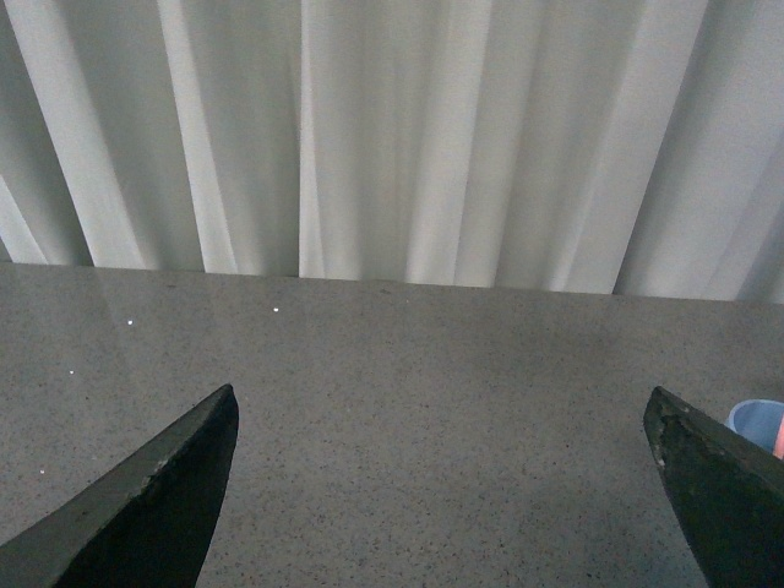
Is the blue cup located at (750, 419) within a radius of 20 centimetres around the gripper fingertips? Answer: no
